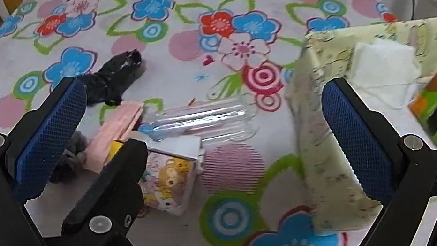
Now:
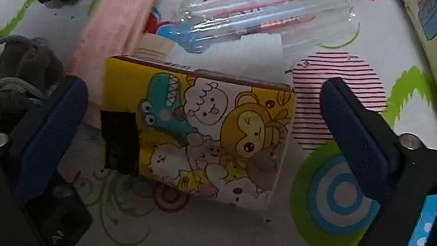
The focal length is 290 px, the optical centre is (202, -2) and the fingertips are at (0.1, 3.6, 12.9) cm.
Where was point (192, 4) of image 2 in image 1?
[158, 114]
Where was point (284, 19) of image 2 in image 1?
[206, 125]
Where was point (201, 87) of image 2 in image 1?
[152, 155]
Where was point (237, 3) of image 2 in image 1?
[182, 116]
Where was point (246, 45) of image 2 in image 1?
[181, 140]
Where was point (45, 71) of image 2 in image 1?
[75, 144]
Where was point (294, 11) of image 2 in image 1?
[214, 121]
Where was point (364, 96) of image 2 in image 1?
[249, 168]
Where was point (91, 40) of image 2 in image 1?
[103, 130]
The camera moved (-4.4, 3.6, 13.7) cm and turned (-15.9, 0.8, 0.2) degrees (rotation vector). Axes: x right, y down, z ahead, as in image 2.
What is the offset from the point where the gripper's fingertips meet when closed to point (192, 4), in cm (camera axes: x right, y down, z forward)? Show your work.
In image 1: (158, 114)
Lens distortion: too large to triangulate
Depth by eye ≈ 17.5 cm
Right of the camera = (x − centre x) × depth / focal length = (192 − 202) × 17.5 / 290 = -0.6 cm
Down from the camera = (y − centre y) × depth / focal length = (4 − (-2)) × 17.5 / 290 = 0.4 cm
Offset = (right, down, depth) − fingertips = (-0.6, 0.4, 17.5) − (0.1, 3.6, 12.9) = (-0.7, -3.2, 4.6) cm
If I closed now, would that point be between the fingertips? no
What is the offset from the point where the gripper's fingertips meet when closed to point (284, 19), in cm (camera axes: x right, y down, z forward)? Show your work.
In image 1: (206, 125)
Lens distortion: large, but it mostly cancels out here
Corrected for the turn = (206, 125) rotated by (15.9, -0.8, -0.2) degrees = (202, 37)
Disparity in x = 202 − 284 = -82 px
Pixels from centre = 202 − 202 = 0 px
Depth = (focal length × move right − pixels from centre × move ahead) / disparity = (290 × (-4.4) − 0 × 13.7) / (-82) = (-1276 − 0) / (-82) = -1276 / (-82) = 15.6 cm
Right of the camera = (x − centre x) × depth / focal length = (284 − 202) × 15.6 / 290 = 4.4 cm
Down from the camera = (y − centre y) × depth / focal length = (19 − (-2)) × 15.6 / 290 = 1.1 cm
Offset = (right, down, depth) − fingertips = (4.4, 1.1, 15.6) − (0.1, 3.6, 12.9) = (4.3, -2.5, 2.7) cm
If I closed now, would that point be between the fingertips? no
